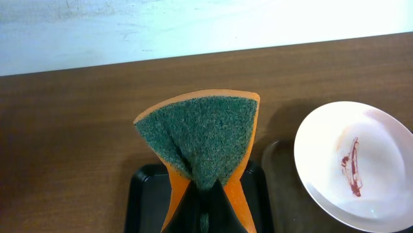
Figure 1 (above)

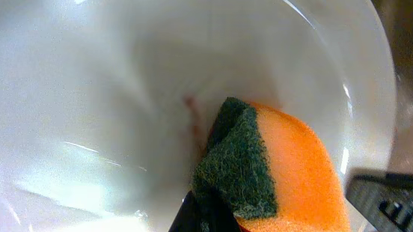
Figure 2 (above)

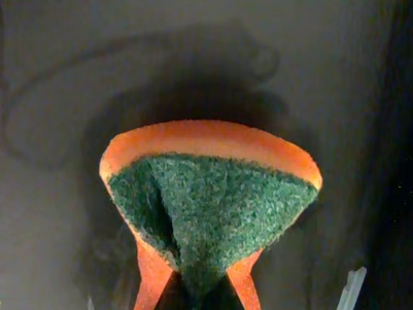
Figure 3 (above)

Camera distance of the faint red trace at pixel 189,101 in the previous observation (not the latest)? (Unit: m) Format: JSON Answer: {"answer_m": 0.086}
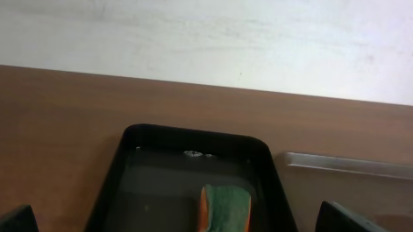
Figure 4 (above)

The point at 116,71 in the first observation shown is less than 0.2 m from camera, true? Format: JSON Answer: {"answer": false}
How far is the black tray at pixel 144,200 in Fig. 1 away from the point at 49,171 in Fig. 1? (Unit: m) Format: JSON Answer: {"answer_m": 0.181}
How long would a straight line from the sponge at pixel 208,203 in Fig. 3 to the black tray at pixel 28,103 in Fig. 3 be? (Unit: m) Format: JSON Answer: {"answer_m": 0.069}
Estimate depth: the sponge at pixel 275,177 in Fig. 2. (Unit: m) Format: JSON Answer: {"answer_m": 0.071}
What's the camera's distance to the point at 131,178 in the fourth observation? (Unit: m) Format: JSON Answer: {"answer_m": 0.338}
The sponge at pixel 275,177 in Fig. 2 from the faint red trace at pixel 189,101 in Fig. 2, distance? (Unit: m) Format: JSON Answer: {"answer_m": 0.038}
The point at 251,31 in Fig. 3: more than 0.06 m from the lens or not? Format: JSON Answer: {"answer": true}
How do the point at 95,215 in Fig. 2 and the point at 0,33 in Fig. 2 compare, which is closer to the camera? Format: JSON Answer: {"answer": "point at 0,33 in Fig. 2"}
